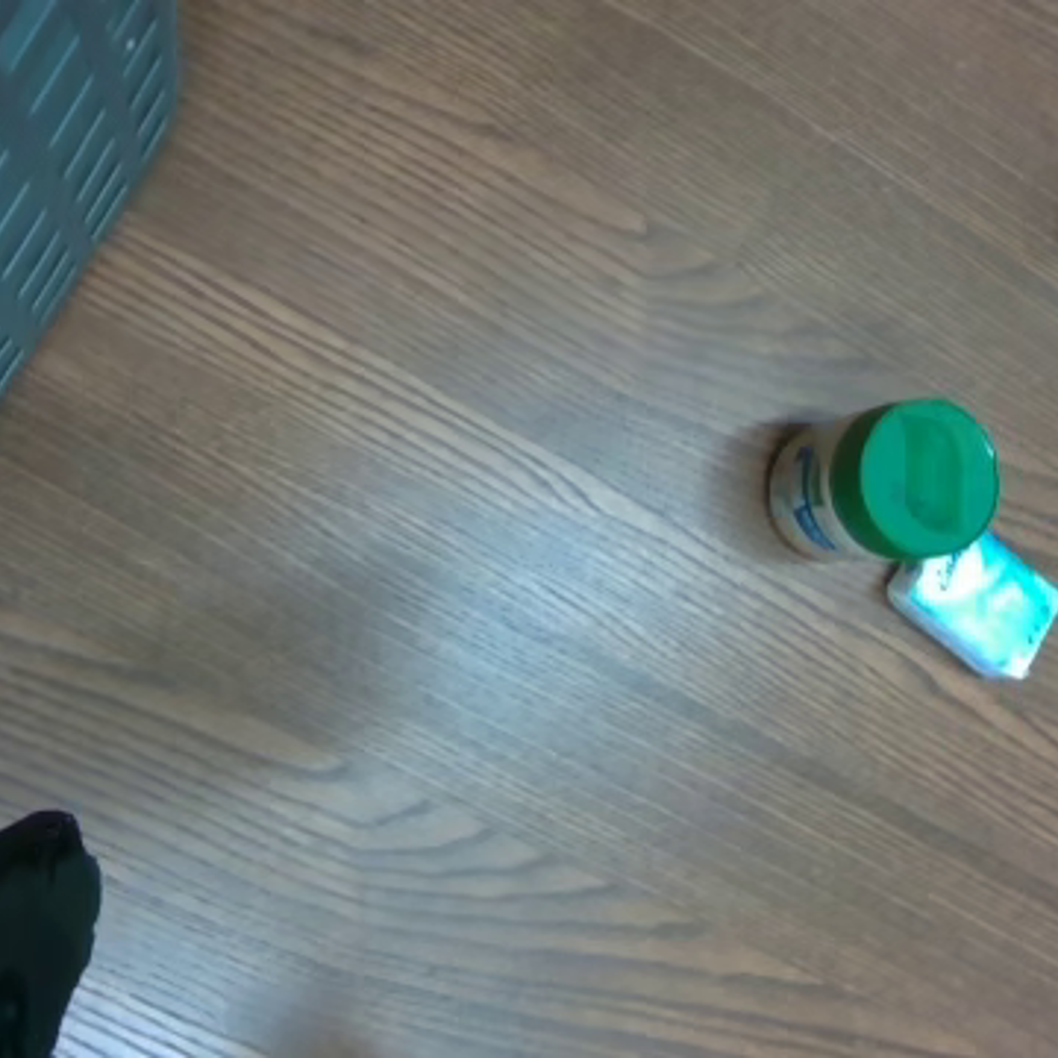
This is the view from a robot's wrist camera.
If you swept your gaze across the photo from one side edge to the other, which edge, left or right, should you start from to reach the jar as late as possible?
Left
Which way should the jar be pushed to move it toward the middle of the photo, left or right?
Left
